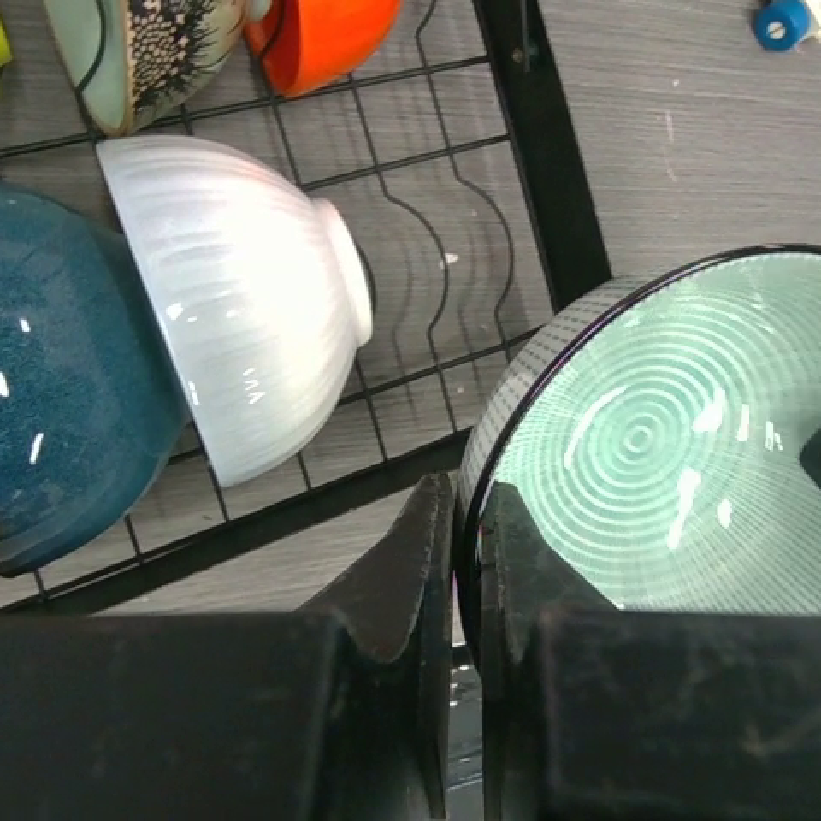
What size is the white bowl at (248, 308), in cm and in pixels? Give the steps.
Actual size: about 9.7 cm
Edges: (203, 138), (314, 437)
Size in pixels = sqrt((314 - 203)^2 + (437 - 138)^2) = 319 px
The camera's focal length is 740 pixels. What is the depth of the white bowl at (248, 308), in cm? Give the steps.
Distance = focal length * actual size / size in pixels = 740 * 9.7 / 319 = 22.5 cm
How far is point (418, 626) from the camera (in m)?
0.08
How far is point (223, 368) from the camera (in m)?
0.21
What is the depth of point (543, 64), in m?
0.30
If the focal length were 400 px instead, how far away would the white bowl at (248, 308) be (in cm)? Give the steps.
Distance = focal length * actual size / size in pixels = 400 * 9.7 / 319 = 12.2 cm
